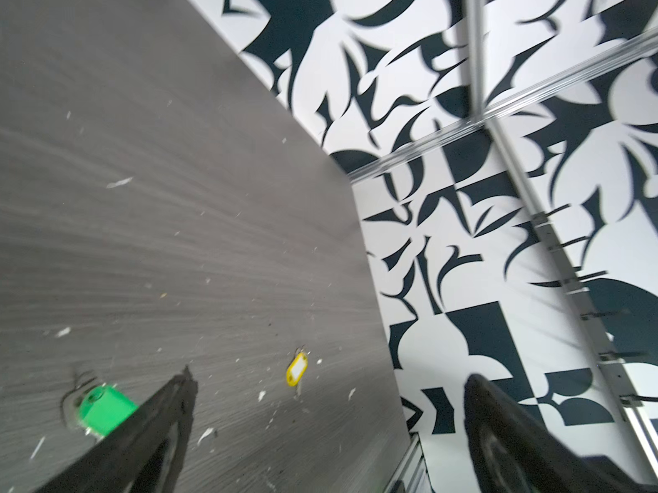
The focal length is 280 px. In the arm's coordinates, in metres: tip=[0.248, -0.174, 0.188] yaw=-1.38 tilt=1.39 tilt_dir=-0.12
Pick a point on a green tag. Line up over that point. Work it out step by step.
Green tag: pixel (106, 409)
Where the gripper would land: (53, 445)
Error right in the image ≈ 0.017 m
Error up in the image ≈ 0.020 m
Image right, in the arm's axes = (cos(yaw), sin(yaw)) = (cos(-1.38), sin(-1.38)) = (0.190, -0.982)
Image up, in the arm's axes = (-sin(yaw), cos(yaw)) = (0.982, 0.190)
Move = error right × image right + error up × image up = 0.017 × (0.190, -0.982) + 0.020 × (0.982, 0.190) = (0.023, -0.013) m
Target = tip + move = (0.248, -0.174) + (0.023, -0.013) = (0.271, -0.187) m
Distance to move = √(0.023² + (-0.013)²) = 0.026 m
Lined up before the move (within 0.02 m)? 0.026 ≥ 0.02, so no
